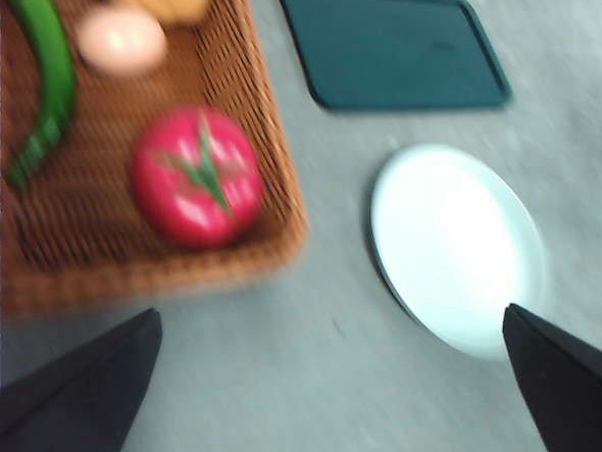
To shove the peach fruit at <121, 39> toward the middle of the image, which side of it do you press on, left or right? Answer: left
Which side of the photo is the green pepper at <46, 76> not on, right or left? Answer: right
Is this statement true or false: the green pepper at <46, 76> is not to the right of the tomato at <195, 173>? Answer: true
